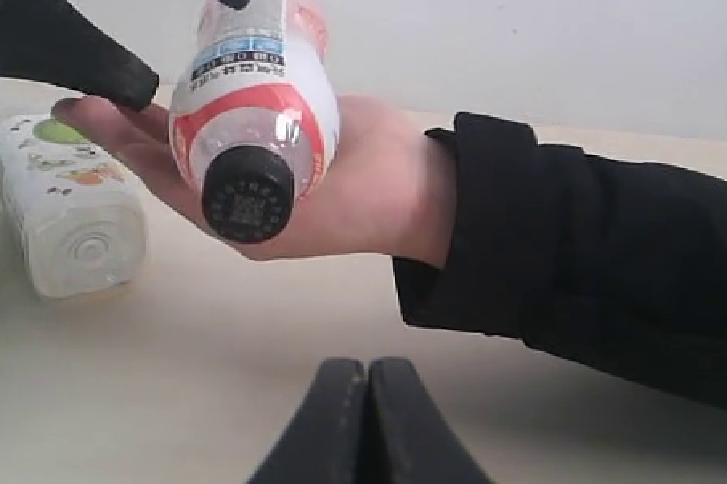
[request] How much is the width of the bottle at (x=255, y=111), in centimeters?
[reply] Approximately 5.3cm.
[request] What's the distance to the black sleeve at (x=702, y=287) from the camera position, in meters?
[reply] The depth is 0.291m.
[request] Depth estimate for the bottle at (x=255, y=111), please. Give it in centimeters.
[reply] The depth is 23.1cm.
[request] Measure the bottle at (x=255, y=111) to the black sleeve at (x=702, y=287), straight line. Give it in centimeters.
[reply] roughly 17.6cm
